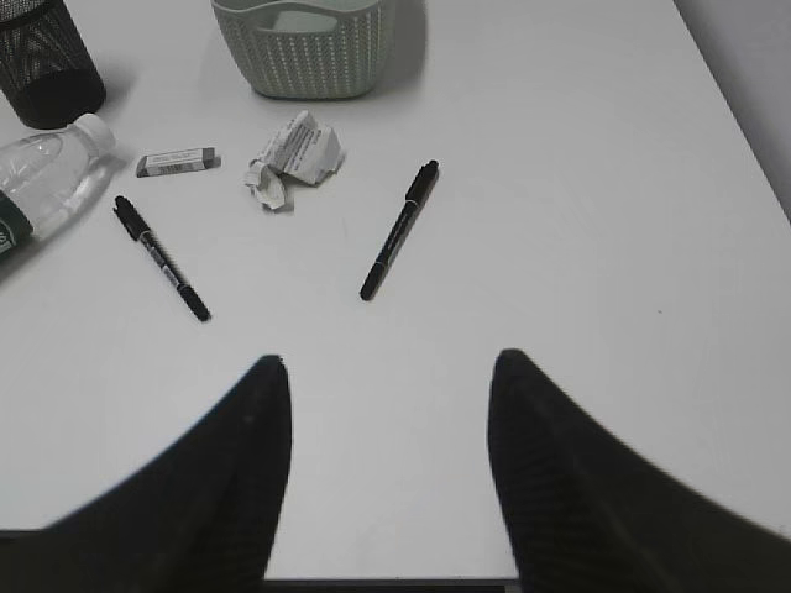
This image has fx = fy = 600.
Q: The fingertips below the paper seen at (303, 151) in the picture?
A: yes
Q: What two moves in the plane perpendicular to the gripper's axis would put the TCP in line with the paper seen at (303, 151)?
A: left by 61 mm, down by 33 mm
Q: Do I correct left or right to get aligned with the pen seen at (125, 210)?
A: left
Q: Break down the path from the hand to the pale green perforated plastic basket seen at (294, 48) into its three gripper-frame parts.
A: left by 69 mm, up by 36 mm, forward by 417 mm
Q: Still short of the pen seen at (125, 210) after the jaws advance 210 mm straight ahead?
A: yes
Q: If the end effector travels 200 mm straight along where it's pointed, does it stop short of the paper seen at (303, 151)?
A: yes
